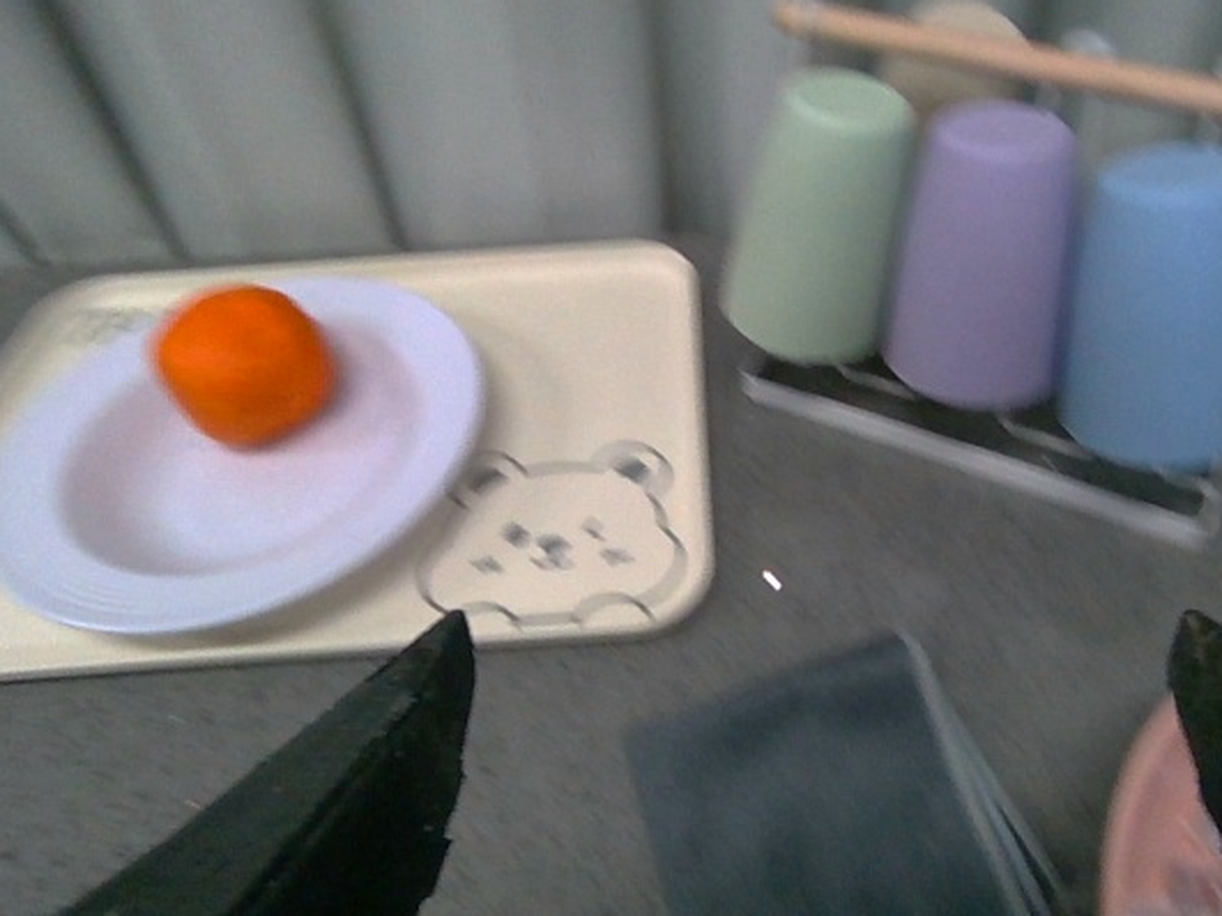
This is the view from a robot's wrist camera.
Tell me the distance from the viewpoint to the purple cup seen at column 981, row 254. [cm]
35.2 cm
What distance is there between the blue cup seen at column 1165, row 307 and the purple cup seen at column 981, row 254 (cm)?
6.9 cm
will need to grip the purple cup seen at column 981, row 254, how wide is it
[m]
0.066 m
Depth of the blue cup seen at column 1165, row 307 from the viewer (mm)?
328 mm
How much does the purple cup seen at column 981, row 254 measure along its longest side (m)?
0.122 m
